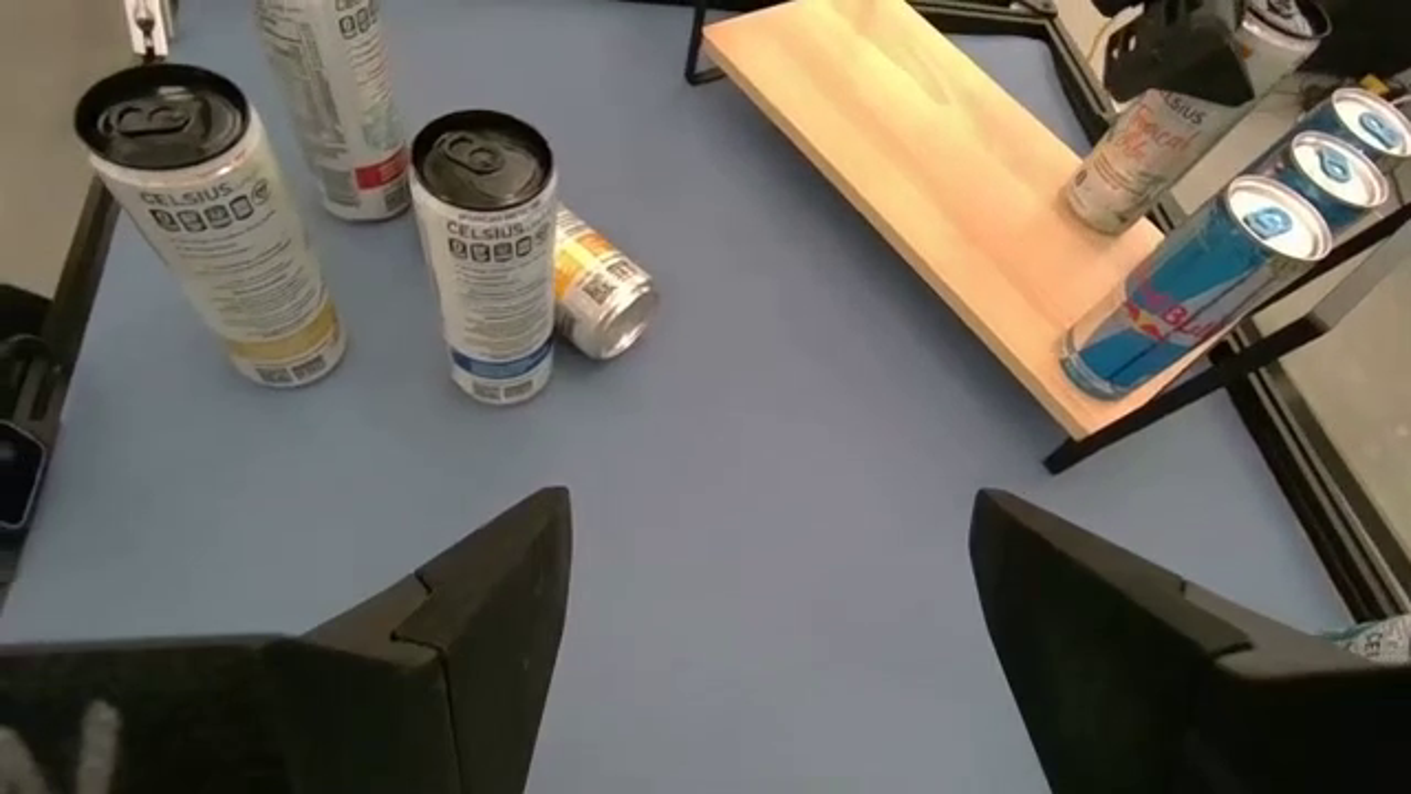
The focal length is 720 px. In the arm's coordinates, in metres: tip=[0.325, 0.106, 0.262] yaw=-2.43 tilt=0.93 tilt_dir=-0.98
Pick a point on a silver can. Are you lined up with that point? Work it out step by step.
Silver can: pixel (320, 34)
Where the gripper would land if lowered vertically: (652, 739)
Error right in the picture ≈ -0.180 m
Error up in the picture ≈ 0.274 m
Picture right, in the arm's axes = (cos(yaw), sin(yaw)) = (cos(-2.43), sin(-2.43)) = (-0.757, -0.653)
Picture up, in the arm's axes = (-sin(yaw), cos(yaw)) = (0.653, -0.757)
Move = error right × picture right + error up × picture up = -0.180 × (-0.757, -0.653) + 0.274 × (0.653, -0.757) = (0.315, -0.090) m
Goal = tip + move = (0.325, 0.106) + (0.315, -0.090) = (0.640, 0.016) m
Length of the move = √(0.315² + (-0.090)²) = 0.328 m
Lined up (within 0.02 m)? 0.328 ≥ 0.02, so no
